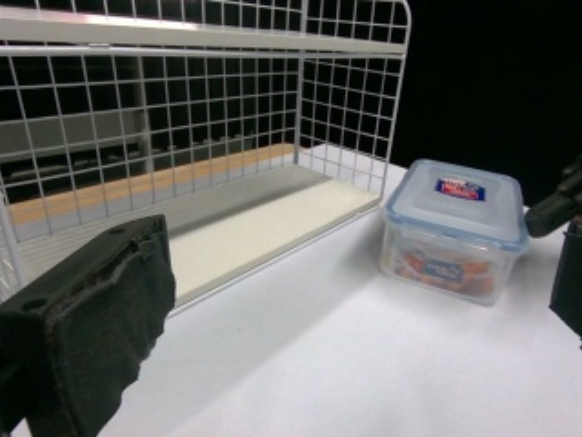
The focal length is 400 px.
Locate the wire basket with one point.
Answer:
(166,137)

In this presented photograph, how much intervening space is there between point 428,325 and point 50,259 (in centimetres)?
32.0

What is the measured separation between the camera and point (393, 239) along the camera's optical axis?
349 mm

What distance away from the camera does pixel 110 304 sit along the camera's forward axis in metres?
0.071

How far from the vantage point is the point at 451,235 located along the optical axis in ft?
1.049

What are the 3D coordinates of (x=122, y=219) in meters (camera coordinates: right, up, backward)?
(-0.172, -0.001, -0.424)

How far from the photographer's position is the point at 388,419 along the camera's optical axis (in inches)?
9.25

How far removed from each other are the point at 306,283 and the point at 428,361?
0.125 metres

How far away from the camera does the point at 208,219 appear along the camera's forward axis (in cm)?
42.8

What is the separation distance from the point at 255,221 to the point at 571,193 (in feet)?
0.994

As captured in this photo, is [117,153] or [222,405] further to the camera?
[117,153]

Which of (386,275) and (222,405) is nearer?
(222,405)

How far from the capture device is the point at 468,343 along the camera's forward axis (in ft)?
0.968

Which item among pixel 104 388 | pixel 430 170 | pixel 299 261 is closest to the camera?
pixel 104 388

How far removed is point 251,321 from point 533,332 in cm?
23.1

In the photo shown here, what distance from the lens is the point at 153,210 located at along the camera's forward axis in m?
0.444

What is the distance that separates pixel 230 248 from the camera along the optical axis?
0.378 metres

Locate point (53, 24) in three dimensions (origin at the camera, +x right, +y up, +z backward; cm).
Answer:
(-11.2, 9.2, -19.6)
